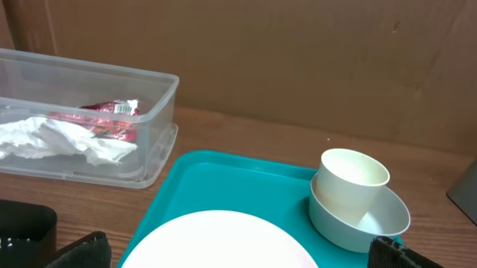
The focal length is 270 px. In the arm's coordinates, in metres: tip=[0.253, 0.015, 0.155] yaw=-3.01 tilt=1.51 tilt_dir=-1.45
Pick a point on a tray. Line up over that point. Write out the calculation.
Tray: at (217, 180)
Spot straight below the gripper: below the image
Gap right in the image ≈ -0.010 m
Gap up in the image ≈ 0.254 m
Image right, in the arm's axes = (cos(yaw), sin(yaw)) = (cos(-3.01), sin(-3.01)) = (-0.991, -0.131)
Image up, in the arm's axes = (-sin(yaw), cos(yaw)) = (0.131, -0.991)
Move = gap right × image right + gap up × image up = -0.010 × (-0.991, -0.131) + 0.254 × (0.131, -0.991) = (0.043, -0.250) m
Goal = tip + move = (0.253, 0.015) + (0.043, -0.250) = (0.296, -0.235) m
Distance to move = √(0.043² + (-0.250)²) = 0.254 m
Already lined up (within 0.02 m)? 0.254 ≥ 0.02, so no
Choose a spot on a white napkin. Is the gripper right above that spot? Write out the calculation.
White napkin: at (38, 137)
Spot straight below the gripper: below the image
Gap right in the image ≈ -0.240 m
Gap up in the image ≈ 0.235 m
Image right, in the arm's axes = (cos(yaw), sin(yaw)) = (cos(-3.01), sin(-3.01)) = (-0.991, -0.131)
Image up, in the arm's axes = (-sin(yaw), cos(yaw)) = (0.131, -0.991)
Move = gap right × image right + gap up × image up = -0.240 × (-0.991, -0.131) + 0.235 × (0.131, -0.991) = (0.269, -0.201) m
Goal = tip + move = (0.253, 0.015) + (0.269, -0.201) = (0.522, -0.186) m
Distance to move = √(0.269² + (-0.201)²) = 0.336 m
Lined up (within 0.02 m)? 0.336 ≥ 0.02, so no
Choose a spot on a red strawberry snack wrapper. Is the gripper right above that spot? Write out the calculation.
Red strawberry snack wrapper: at (107, 128)
Spot straight below the gripper: below the image
Gap right in the image ≈ -0.147 m
Gap up in the image ≈ 0.225 m
Image right, in the arm's axes = (cos(yaw), sin(yaw)) = (cos(-3.01), sin(-3.01)) = (-0.991, -0.131)
Image up, in the arm's axes = (-sin(yaw), cos(yaw)) = (0.131, -0.991)
Move = gap right × image right + gap up × image up = -0.147 × (-0.991, -0.131) + 0.225 × (0.131, -0.991) = (0.175, -0.204) m
Goal = tip + move = (0.253, 0.015) + (0.175, -0.204) = (0.428, -0.189) m
Distance to move = √(0.175² + (-0.204)²) = 0.269 m
Lined up (within 0.02 m)? 0.269 ≥ 0.02, so no
